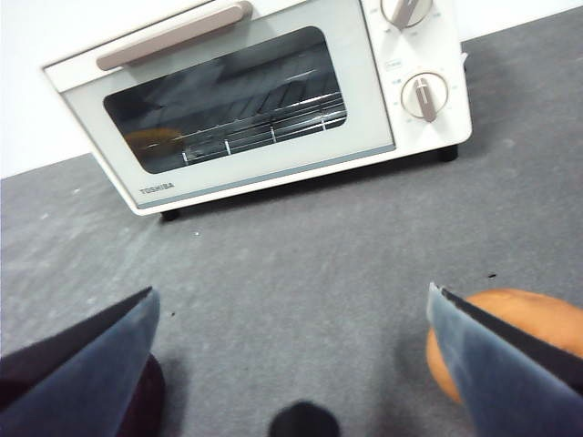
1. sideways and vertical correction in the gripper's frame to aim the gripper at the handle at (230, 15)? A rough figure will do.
In the gripper frame, pointing the fingers straight at the handle at (230, 15) calls for a shift of 0.05 m to the left and 0.10 m up.
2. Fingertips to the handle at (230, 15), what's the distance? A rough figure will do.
Distance from the claw tips to the handle at (230, 15) is estimated at 0.24 m.
